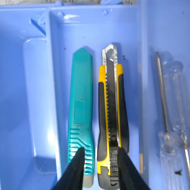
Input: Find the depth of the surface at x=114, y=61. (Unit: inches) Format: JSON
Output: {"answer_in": 5}
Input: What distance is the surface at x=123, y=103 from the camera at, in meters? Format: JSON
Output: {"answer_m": 0.12}
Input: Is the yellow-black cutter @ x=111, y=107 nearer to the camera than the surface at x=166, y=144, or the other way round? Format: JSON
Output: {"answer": "surface at x=166, y=144"}
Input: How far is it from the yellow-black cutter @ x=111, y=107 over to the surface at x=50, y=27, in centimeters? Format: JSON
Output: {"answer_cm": 10}
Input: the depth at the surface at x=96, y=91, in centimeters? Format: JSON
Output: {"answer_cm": 13}
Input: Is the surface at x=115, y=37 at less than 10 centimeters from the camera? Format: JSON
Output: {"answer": false}
